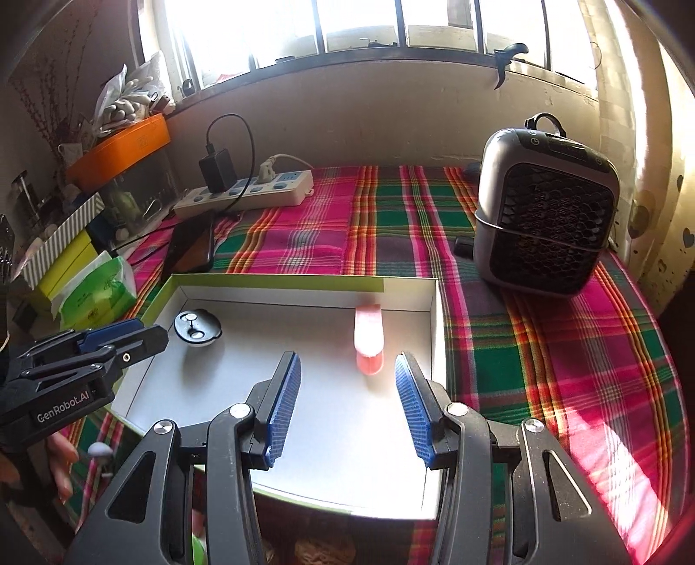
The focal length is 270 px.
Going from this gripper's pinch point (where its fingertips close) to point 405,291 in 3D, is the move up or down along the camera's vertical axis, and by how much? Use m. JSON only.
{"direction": "up", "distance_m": 0.037}

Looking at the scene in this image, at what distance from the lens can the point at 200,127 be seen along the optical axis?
1.414 ft

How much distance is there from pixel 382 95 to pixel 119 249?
0.57 meters

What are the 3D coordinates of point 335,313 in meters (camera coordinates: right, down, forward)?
(-0.008, 0.017, 0.209)

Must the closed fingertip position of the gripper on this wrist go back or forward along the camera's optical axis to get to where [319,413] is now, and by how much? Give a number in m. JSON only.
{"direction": "forward", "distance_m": 0.028}

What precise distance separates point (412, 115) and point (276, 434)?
0.49 metres

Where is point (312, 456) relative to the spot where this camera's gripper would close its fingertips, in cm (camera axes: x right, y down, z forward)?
(-2.1, 6.2, 0.8)

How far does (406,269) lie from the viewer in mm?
241

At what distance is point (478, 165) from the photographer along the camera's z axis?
0.35 metres

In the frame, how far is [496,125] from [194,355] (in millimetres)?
555

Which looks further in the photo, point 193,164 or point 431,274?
point 193,164

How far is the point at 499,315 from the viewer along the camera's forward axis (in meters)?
0.19

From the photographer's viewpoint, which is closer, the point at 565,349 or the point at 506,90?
the point at 565,349

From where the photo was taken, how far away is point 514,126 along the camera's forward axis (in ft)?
1.13

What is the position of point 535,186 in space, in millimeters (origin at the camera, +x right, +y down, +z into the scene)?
(126, -70, 135)

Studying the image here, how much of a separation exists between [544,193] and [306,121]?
43.3 centimetres

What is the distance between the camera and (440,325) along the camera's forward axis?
15.2 cm

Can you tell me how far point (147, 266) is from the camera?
0.32m

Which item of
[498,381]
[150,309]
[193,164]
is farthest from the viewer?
[193,164]

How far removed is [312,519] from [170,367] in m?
0.17

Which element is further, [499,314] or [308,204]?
[308,204]

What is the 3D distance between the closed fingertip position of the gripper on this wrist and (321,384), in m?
0.05

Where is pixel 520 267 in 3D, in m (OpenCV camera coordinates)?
(0.138, -0.019, 0.177)

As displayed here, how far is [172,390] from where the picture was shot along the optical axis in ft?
0.57

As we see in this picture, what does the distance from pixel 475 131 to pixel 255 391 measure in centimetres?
50.7

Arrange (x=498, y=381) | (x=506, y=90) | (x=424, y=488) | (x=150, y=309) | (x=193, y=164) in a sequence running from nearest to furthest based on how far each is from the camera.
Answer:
(x=424, y=488)
(x=498, y=381)
(x=150, y=309)
(x=506, y=90)
(x=193, y=164)

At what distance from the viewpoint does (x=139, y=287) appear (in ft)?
0.93
